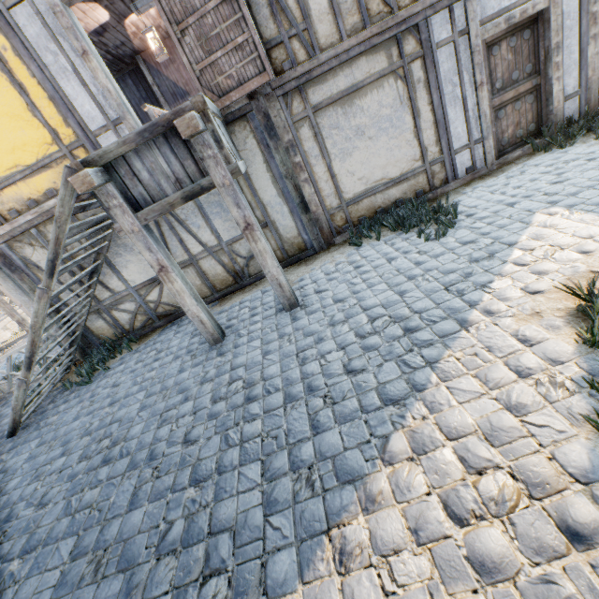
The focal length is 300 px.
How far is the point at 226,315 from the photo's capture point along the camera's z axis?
577 centimetres

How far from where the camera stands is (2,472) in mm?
4523

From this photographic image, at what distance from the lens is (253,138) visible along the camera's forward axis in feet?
17.5

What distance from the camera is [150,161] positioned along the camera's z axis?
3.76m

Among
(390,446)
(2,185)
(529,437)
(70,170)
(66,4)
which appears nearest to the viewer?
(529,437)

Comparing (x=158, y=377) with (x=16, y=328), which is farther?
(x=16, y=328)

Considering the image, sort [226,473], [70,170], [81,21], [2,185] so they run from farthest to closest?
[81,21] → [2,185] → [70,170] → [226,473]

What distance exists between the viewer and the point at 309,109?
5.25 meters

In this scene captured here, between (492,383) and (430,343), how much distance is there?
0.70m

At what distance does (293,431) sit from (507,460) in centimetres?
169

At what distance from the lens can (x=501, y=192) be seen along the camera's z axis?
512cm

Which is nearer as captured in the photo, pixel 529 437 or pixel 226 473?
pixel 529 437

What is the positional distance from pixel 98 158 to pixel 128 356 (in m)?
4.00

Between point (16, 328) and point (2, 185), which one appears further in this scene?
point (16, 328)

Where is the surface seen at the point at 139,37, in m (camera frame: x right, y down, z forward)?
(-4.21, -6.90, 7.89)

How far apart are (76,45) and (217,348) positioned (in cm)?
506

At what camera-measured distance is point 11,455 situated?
4828 millimetres

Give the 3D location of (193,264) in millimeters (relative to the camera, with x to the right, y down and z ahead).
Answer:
(-2213, -731, 6238)

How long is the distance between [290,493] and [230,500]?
0.57 meters

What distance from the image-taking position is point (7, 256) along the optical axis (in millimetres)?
5734

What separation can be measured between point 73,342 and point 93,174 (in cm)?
463

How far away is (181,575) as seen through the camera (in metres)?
2.22

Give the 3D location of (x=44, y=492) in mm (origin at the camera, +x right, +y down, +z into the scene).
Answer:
(-3147, 2385, 3695)
